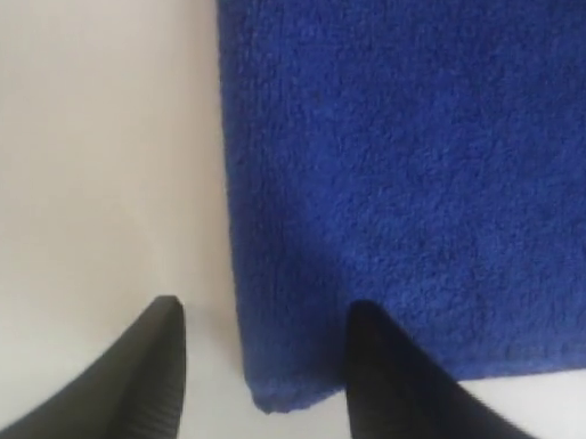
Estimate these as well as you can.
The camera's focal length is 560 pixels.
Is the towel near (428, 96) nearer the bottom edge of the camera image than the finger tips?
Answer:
No
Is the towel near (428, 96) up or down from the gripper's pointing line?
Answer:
Up
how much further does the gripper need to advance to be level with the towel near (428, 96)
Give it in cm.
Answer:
2.2 centimetres
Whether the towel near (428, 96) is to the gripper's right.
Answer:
Yes
